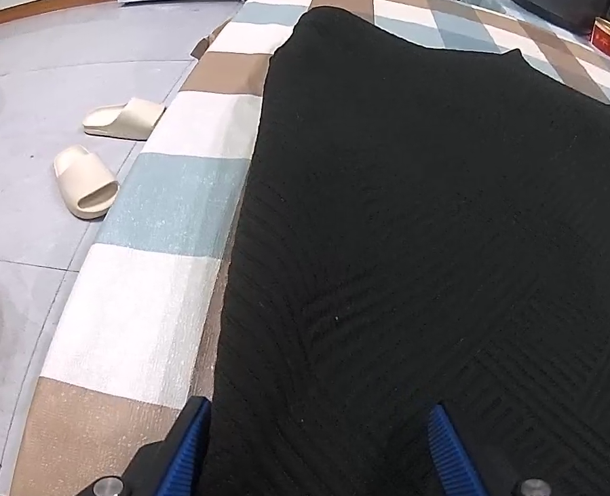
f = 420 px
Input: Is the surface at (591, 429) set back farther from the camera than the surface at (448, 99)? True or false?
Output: false
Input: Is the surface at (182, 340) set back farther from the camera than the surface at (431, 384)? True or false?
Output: true
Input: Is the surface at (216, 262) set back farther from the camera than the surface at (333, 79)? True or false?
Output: false
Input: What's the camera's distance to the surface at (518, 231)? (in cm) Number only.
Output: 20.0
